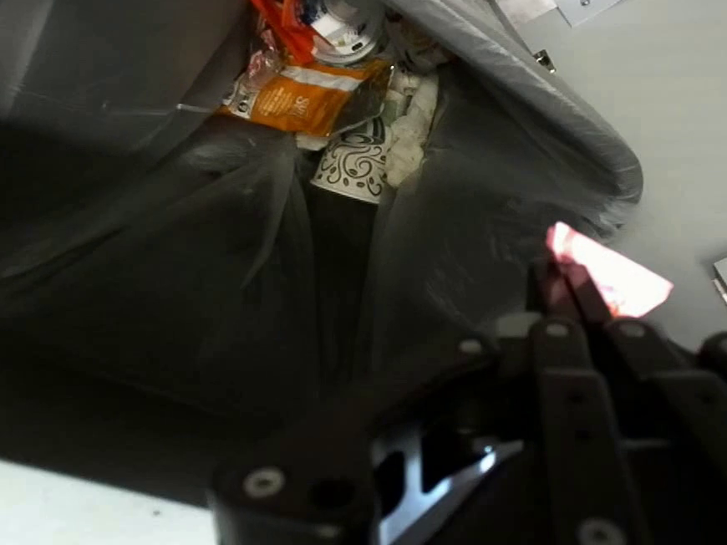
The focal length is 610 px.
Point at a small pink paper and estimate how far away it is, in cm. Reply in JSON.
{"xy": [635, 291], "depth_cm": 16.6}
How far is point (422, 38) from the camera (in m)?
0.623
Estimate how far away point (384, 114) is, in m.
0.605
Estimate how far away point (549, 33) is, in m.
0.684
